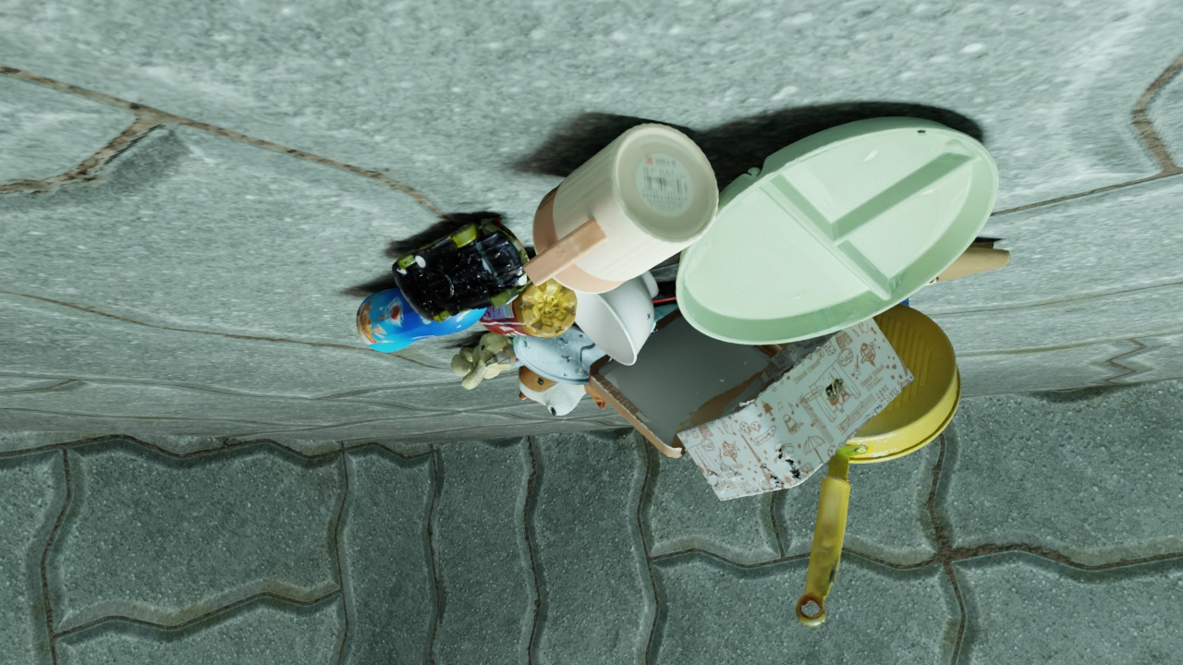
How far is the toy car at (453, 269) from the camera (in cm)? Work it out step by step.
Opposite edges: (408, 302), (522, 245)
Physical size ≈ 10.7 cm
Apparent size = √((522 - 408)² + (302 - 245)²) = 127 px
Focal length ≈ 850 px
Distance from the camera = focal length × physical size / apparent size = 850 × 10.7 / 127 = 71.6 cm
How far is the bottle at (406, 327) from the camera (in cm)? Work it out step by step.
Opposite edges: (367, 344), (485, 308)
Physical size ≈ 12.0 cm
Apparent size = √((485 - 367)² + (344 - 308)²) = 123 px
Distance from the camera = focal length × physical size / apparent size = 850 × 12.0 / 123 = 82.9 cm
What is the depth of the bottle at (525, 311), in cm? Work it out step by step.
Opposite edges: (496, 333), (574, 291)
Physical size ≈ 8.7 cm
Apparent size = √((574 - 496)² + (333 - 291)²) = 89 px
Distance from the camera = focal length × physical size / apparent size = 850 × 8.7 / 89 = 83.1 cm
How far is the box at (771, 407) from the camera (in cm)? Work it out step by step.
Opposite edges: (589, 378), (913, 378)
Physical size ≈ 30.5 cm
Apparent size = 913 - 589 = 324 px
Distance from the camera = focal length × physical size / apparent size = 850 × 30.5 / 324 = 80.0 cm
